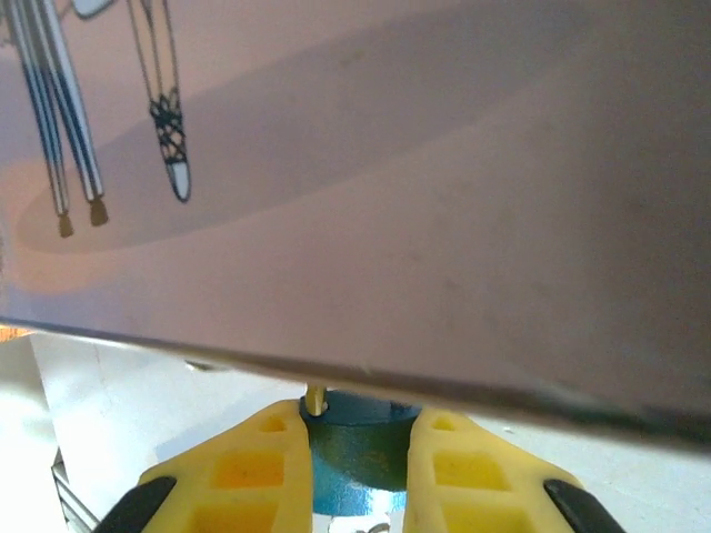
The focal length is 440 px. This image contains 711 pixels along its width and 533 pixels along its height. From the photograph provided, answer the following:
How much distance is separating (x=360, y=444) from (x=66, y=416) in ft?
1.702

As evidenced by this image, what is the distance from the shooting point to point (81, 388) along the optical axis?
1.313 feet

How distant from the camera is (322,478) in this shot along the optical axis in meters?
0.085

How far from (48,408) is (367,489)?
618mm

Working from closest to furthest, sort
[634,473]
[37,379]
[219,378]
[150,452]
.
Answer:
[634,473], [219,378], [150,452], [37,379]

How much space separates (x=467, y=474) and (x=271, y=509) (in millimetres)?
32

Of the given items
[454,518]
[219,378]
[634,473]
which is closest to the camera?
[454,518]

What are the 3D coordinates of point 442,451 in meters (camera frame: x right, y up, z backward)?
(0.015, -0.030, -0.072)

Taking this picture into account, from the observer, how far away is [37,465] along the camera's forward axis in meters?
0.542

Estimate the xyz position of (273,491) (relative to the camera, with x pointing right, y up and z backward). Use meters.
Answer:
(-0.011, -0.032, -0.062)

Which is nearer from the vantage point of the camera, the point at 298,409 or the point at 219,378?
the point at 298,409

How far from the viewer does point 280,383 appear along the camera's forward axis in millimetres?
186

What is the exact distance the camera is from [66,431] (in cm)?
49.0

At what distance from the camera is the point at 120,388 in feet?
1.077

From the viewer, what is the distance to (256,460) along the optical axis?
0.232 feet

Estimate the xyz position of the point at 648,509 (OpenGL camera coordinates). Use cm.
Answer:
(6.9, -5.7, -10.2)

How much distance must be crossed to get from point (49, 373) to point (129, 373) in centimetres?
24.8

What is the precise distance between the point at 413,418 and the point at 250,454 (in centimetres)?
3.2

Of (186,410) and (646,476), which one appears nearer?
(646,476)

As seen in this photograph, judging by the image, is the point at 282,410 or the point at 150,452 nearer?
the point at 282,410

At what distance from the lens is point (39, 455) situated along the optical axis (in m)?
0.542

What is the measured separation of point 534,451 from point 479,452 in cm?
5.7

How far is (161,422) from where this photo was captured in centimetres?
28.8
